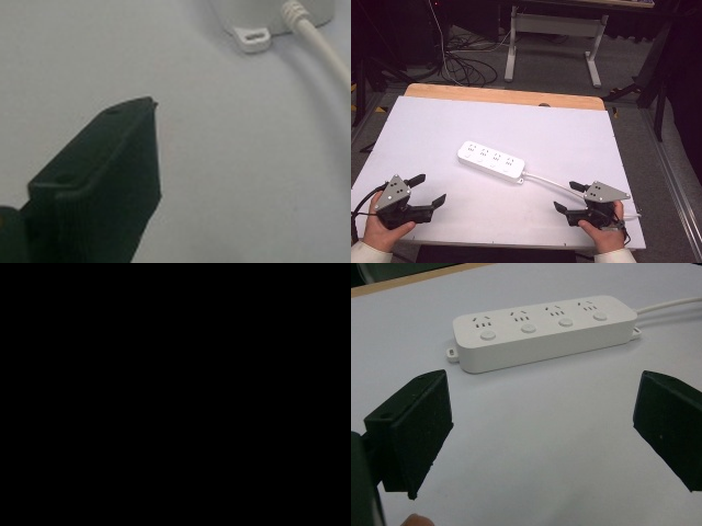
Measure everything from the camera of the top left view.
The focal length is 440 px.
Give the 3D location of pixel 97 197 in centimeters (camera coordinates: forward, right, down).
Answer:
(7.2, -1.2, 1.0)

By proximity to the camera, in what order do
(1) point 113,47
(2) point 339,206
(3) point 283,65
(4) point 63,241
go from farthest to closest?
(1) point 113,47 → (3) point 283,65 → (2) point 339,206 → (4) point 63,241

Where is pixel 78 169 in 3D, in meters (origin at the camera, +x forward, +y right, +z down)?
(0.074, -0.015, 0.006)

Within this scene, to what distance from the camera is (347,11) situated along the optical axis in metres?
0.246

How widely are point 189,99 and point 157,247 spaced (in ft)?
0.248

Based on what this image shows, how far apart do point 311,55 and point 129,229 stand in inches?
6.78

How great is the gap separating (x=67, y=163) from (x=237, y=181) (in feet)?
0.381

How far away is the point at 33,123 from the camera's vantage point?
218 millimetres

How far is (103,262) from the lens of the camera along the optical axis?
0.075m

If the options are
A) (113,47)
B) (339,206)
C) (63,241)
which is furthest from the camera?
(113,47)

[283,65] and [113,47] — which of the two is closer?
[283,65]

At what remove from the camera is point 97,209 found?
0.072 meters

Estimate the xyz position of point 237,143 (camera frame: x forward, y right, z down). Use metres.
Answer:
(0.195, 0.028, 0.005)

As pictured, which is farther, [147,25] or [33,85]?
[147,25]

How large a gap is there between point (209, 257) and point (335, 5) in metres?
0.174

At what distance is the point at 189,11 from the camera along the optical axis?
261 millimetres

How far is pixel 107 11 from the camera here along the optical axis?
269mm

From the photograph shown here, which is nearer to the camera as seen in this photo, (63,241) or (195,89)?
(63,241)

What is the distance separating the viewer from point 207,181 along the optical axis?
185 millimetres

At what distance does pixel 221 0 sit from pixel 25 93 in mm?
111

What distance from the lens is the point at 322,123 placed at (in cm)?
19.6

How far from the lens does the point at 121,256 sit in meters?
0.081

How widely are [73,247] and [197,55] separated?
0.177 metres
